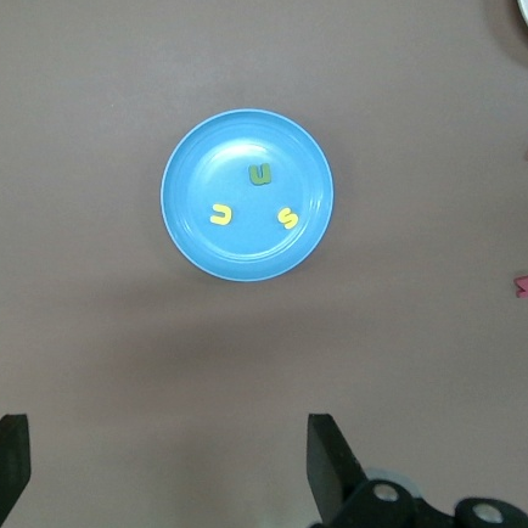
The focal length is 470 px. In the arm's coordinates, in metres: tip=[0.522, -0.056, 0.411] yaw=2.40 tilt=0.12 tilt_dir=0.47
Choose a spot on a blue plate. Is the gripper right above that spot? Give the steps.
Blue plate: at (248, 185)
Going straight down, the gripper lands at: (204, 230)
Error right in the image ≈ 0.053 m
Error up in the image ≈ 0.051 m
Image right, in the arm's axes = (cos(yaw), sin(yaw)) = (cos(2.40), sin(2.40)) = (-0.737, 0.675)
Image up, in the arm's axes = (-sin(yaw), cos(yaw)) = (-0.675, -0.737)
Move = error right × image right + error up × image up = 0.053 × (-0.737, 0.675) + 0.051 × (-0.675, -0.737) = (-0.073, -0.002) m
Goal = tip + move = (0.522, -0.056) + (-0.073, -0.002) = (0.449, -0.058) m
Length of the move = √((-0.073)² + (-0.002)²) = 0.073 m
Lined up (within 0.02 m)? 0.073 ≥ 0.02, so no
